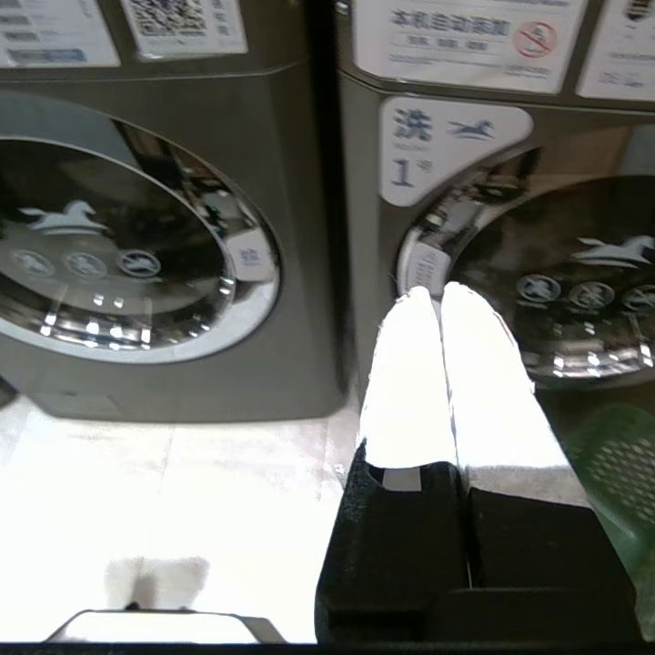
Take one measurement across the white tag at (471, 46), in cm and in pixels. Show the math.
True size ≈ 19.2 cm
Endpoints: (355, 46), (573, 46)
Apparent size = 573 - 355 = 218 px
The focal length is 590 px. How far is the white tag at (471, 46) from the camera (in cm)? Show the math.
Depth = focal length × true size / apparent size = 590 × 19.2 / 218 = 52.0 cm
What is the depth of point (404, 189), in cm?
66.9
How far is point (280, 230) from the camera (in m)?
0.771
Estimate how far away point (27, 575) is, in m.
1.103
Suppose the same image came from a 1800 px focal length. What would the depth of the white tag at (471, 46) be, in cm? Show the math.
Depth = focal length × true size / apparent size = 1800 × 19.2 / 218 = 158.5 cm
